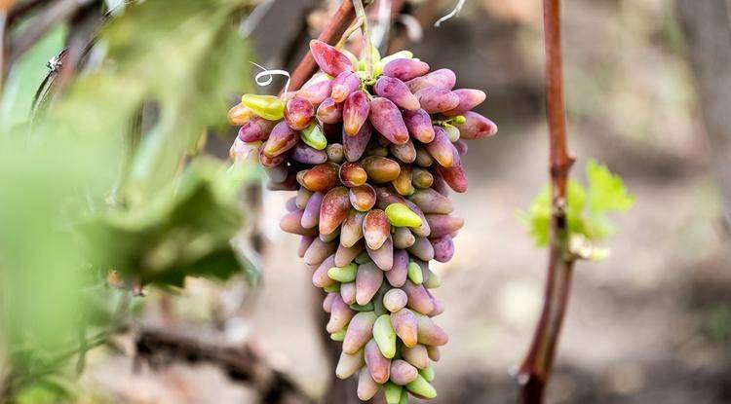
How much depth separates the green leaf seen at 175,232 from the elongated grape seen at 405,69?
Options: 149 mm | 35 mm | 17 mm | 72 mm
149 mm
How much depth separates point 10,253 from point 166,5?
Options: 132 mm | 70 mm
132 mm
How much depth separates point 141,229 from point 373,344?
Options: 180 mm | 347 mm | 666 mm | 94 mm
180 mm
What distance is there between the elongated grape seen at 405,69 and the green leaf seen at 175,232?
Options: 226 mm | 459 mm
226 mm
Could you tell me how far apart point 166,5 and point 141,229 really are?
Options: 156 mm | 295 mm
156 mm
